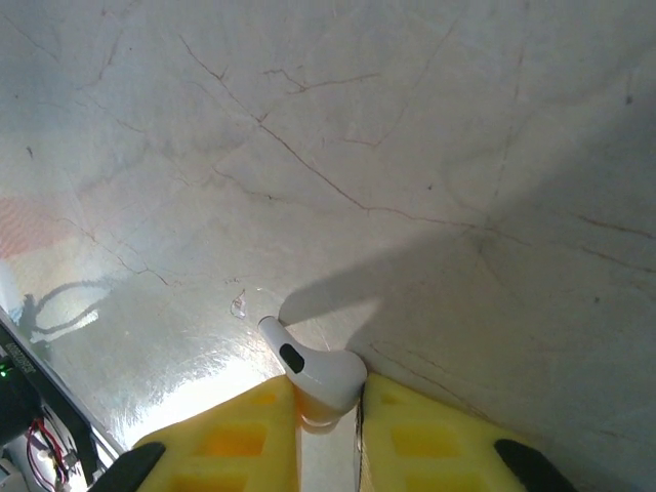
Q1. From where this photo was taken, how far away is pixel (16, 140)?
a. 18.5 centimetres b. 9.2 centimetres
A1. a

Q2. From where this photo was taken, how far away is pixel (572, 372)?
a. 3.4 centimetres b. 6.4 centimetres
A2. b

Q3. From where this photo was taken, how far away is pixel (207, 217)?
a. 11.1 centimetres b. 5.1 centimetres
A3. a

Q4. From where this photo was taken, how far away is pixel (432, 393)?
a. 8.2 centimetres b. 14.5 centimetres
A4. a

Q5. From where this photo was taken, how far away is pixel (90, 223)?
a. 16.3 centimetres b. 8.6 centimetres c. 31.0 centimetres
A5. a

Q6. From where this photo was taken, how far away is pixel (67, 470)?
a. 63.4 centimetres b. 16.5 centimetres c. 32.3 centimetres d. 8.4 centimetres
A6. c

